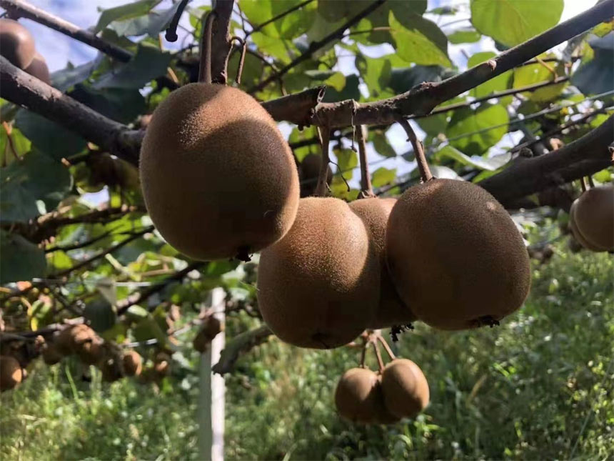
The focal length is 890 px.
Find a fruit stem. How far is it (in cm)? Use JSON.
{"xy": [206, 48], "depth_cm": 40.6}
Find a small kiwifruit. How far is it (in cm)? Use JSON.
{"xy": [218, 173], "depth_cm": 36.5}
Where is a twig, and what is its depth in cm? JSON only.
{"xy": [364, 164], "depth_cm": 47.1}
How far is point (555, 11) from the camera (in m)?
0.574
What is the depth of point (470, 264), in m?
0.402
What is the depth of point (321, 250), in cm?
40.9
